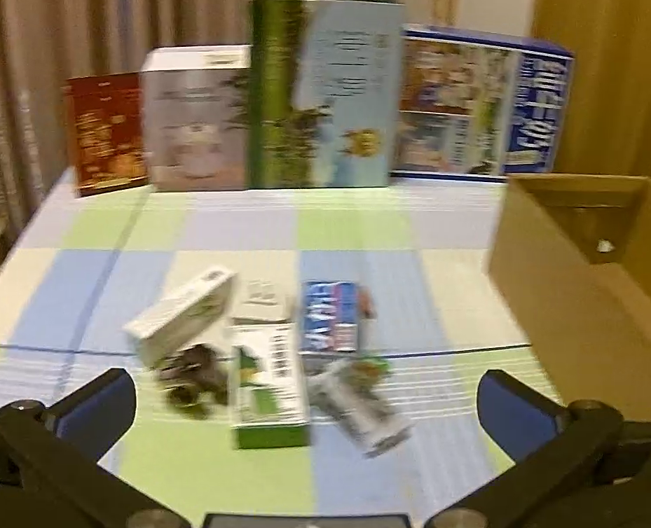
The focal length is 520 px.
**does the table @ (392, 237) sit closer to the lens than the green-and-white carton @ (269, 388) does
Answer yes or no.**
No.

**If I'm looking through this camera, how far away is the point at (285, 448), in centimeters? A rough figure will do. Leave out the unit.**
39

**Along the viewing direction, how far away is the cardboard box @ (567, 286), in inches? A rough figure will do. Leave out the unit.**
17

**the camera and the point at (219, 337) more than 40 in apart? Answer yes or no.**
No.

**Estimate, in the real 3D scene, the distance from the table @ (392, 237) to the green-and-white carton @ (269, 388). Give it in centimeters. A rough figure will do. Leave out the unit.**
30

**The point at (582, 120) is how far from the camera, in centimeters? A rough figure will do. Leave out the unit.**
85

